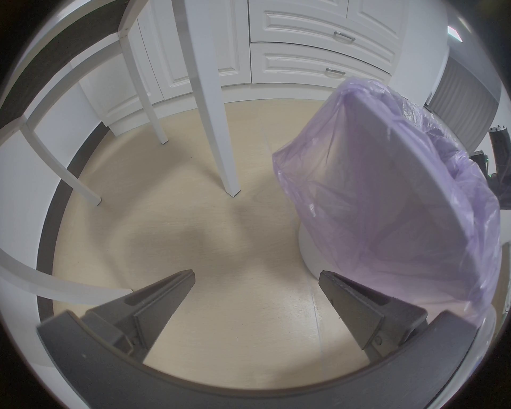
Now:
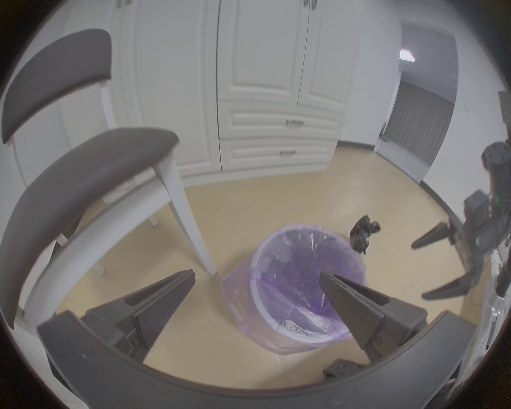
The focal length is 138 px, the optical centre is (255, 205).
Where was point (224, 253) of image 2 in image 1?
[253, 167]
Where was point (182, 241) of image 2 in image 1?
[196, 154]
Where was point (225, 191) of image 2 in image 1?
[256, 107]
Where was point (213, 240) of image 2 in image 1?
[237, 152]
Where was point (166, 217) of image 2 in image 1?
[179, 134]
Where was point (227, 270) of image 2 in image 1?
[256, 189]
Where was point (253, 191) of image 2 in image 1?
[292, 109]
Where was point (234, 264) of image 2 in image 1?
[266, 181]
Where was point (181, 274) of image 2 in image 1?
on the gripper
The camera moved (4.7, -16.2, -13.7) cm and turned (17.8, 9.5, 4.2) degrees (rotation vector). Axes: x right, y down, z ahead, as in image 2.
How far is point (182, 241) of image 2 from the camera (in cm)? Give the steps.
Same point in image 1: (196, 154)
Lens distortion: too large to triangulate
Estimated depth ~ 50.6 cm
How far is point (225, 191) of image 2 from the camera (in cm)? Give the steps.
Same point in image 1: (256, 107)
Lens distortion: too large to triangulate
Estimated depth ~ 74.5 cm
